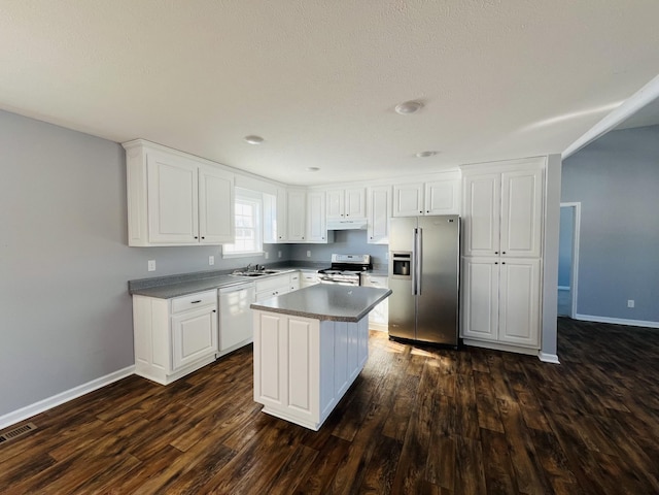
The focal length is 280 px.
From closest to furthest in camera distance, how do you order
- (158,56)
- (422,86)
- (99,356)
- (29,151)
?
(158,56), (422,86), (29,151), (99,356)

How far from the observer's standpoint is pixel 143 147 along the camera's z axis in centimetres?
270

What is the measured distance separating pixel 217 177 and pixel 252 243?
1370mm

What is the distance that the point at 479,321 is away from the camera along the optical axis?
11.7 feet

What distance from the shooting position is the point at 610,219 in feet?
14.8

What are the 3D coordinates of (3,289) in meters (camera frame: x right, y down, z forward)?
(-2.47, 0.32, 2.09)

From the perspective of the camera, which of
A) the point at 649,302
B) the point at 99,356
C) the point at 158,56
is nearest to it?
the point at 158,56

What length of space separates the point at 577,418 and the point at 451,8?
2.95 metres

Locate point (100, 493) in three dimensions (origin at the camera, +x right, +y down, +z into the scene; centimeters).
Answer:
(-128, 137, 154)

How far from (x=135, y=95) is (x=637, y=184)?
21.8 feet

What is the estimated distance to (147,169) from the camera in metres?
2.74

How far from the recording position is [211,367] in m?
3.05

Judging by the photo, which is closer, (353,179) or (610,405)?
(610,405)

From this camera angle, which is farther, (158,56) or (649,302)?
(649,302)

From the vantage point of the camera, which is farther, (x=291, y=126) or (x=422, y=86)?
(x=291, y=126)

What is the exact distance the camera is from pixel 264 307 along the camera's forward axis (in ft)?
6.91

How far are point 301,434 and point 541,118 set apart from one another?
3.05m

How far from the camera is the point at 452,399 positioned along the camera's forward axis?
2441 mm

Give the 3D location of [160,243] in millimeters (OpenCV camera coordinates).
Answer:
(-1730, -37, 2812)

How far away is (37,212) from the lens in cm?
226

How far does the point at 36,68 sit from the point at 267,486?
8.87 ft

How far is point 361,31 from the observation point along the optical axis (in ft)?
4.18

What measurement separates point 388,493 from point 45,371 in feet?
9.29
